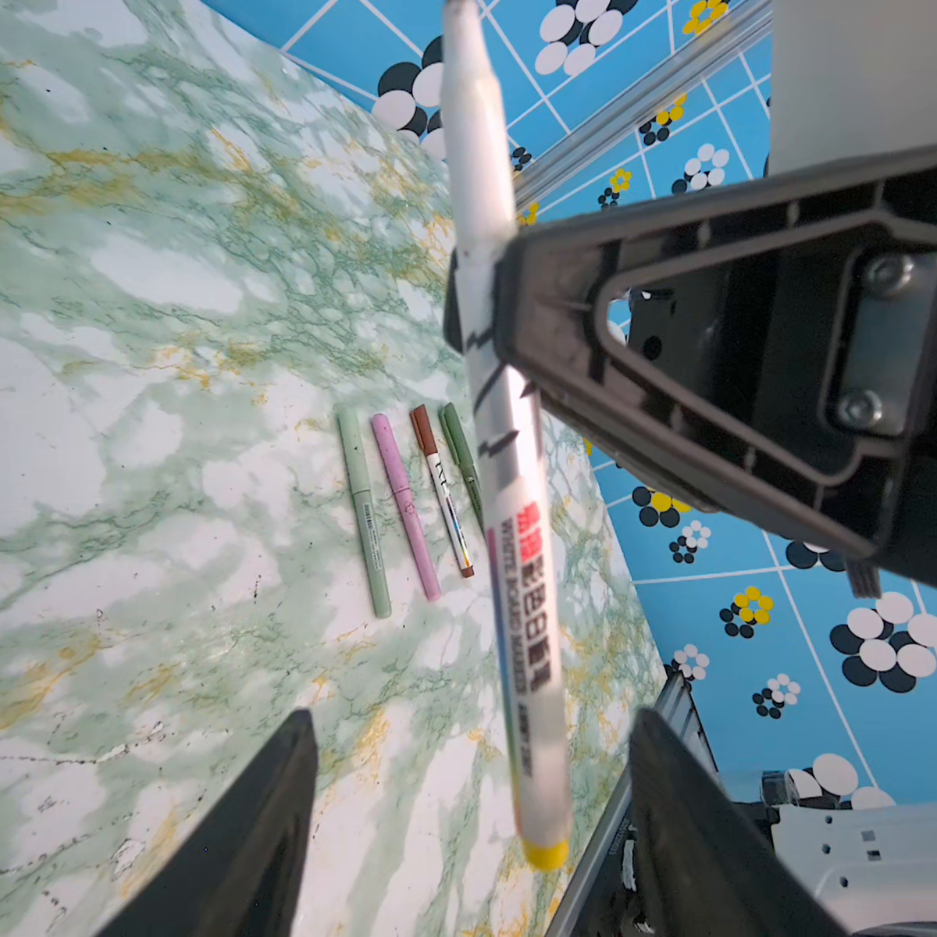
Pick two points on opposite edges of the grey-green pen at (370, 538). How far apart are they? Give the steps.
Actual size ≈ 13.8 cm
Endpoints: (345, 408), (385, 617)
Size in pixels = √((385 − 345)² + (617 − 408)²) = 213 px
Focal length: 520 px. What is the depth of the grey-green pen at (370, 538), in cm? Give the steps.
Depth = focal length × actual size / size in pixels = 520 × 13.8 / 213 = 33.7 cm
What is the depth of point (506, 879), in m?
0.358
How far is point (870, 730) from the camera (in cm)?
63.4
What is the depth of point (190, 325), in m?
0.306
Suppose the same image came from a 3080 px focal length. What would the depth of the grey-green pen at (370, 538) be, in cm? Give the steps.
Depth = focal length × actual size / size in pixels = 3080 × 13.8 / 213 = 199.5 cm
